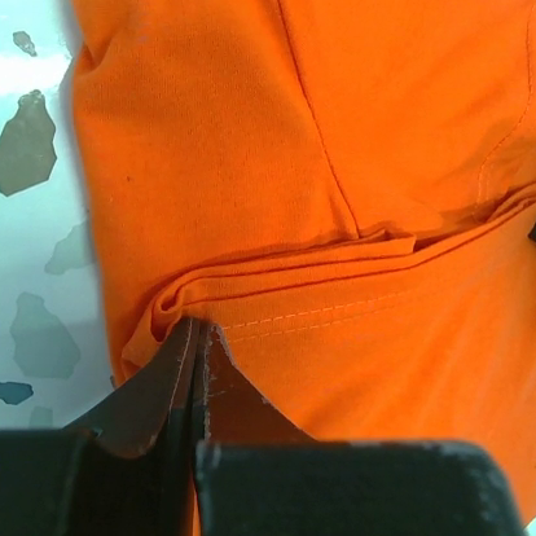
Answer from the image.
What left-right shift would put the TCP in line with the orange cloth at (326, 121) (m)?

Right 0.039 meters

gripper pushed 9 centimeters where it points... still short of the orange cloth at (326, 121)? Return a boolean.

False

